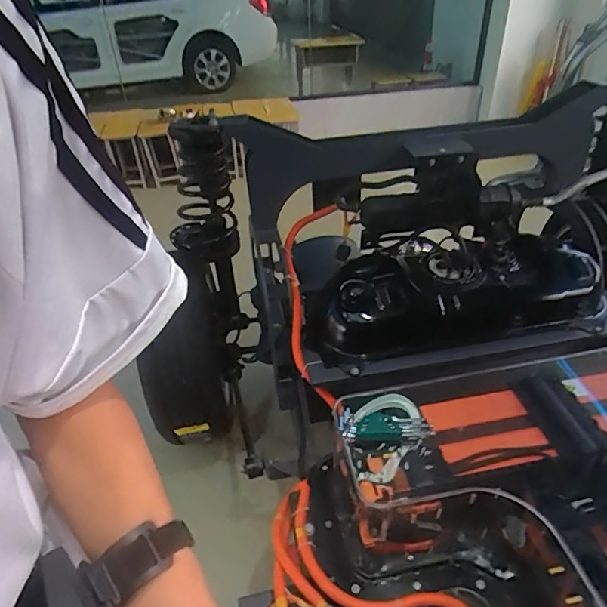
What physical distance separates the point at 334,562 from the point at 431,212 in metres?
0.83

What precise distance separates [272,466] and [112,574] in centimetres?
88.0

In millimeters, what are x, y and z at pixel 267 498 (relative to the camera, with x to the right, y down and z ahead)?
(-108, 587, 1413)

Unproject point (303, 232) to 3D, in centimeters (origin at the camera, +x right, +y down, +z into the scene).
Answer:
(-0.1, -21.3, 140.0)

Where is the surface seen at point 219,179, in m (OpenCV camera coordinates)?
(-0.215, -0.317, 1.199)

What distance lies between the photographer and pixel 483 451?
837 millimetres

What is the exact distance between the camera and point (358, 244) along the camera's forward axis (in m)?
1.29

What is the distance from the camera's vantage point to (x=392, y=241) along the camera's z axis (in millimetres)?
1314

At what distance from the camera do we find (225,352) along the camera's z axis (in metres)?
1.53

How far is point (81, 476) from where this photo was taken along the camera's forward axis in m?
0.35

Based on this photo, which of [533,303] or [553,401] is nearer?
[553,401]

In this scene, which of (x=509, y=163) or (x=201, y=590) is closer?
(x=201, y=590)

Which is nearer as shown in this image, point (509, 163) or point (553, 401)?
point (553, 401)

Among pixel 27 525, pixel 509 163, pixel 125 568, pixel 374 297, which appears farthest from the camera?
pixel 509 163

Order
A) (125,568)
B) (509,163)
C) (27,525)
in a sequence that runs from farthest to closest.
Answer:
(509,163), (125,568), (27,525)

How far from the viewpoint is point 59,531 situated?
0.34 meters

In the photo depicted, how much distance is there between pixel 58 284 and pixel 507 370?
0.90 metres

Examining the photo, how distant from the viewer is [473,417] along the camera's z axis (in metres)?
0.91

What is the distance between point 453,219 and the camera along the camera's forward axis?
1.21m

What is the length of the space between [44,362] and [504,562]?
37.25 inches

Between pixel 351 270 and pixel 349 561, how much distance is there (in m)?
0.67

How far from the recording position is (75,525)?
34.4cm

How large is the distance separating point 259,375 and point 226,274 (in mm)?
409
